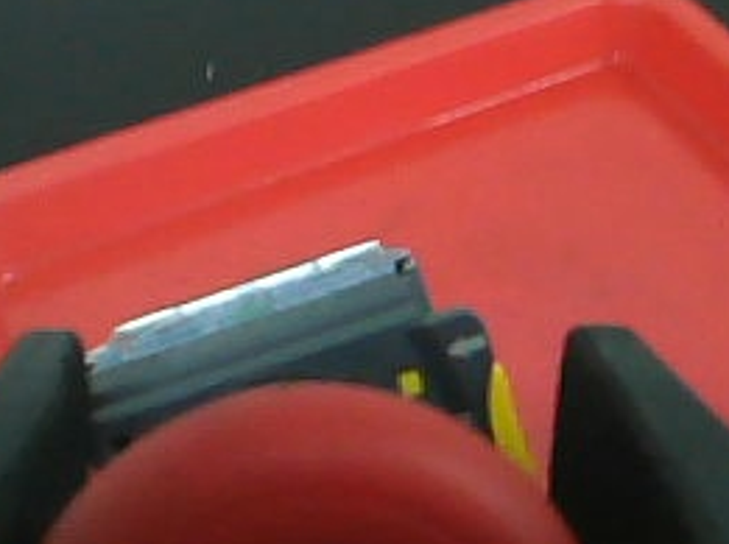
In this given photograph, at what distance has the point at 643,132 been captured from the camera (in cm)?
56.8

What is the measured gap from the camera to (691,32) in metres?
0.564

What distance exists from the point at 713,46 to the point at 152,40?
0.801 feet

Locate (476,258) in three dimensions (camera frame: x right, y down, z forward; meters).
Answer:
(0.042, -0.005, 0.520)

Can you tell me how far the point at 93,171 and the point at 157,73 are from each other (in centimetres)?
9.9

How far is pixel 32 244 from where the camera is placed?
0.511 metres

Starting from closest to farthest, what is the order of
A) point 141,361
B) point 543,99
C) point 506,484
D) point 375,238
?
point 506,484 → point 141,361 → point 375,238 → point 543,99

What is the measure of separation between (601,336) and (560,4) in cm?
48.1

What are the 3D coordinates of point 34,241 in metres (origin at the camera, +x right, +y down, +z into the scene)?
(-0.122, -0.011, 0.511)

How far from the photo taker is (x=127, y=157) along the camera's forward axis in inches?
20.22

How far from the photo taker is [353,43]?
0.610 meters

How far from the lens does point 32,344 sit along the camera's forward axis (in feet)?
0.386

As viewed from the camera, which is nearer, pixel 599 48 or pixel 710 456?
pixel 710 456

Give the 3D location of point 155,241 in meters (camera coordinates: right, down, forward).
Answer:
(-0.079, -0.012, 0.524)

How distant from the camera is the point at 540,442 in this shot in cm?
46.5

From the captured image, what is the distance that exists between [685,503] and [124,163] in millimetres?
439

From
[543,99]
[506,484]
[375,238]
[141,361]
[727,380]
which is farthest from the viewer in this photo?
[543,99]

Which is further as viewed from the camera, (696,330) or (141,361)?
(696,330)

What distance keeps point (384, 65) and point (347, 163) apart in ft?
0.138

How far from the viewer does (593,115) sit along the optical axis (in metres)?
0.576

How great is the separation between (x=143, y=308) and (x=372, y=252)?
34.1 centimetres

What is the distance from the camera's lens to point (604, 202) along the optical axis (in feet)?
1.774

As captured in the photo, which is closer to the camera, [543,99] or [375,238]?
[375,238]
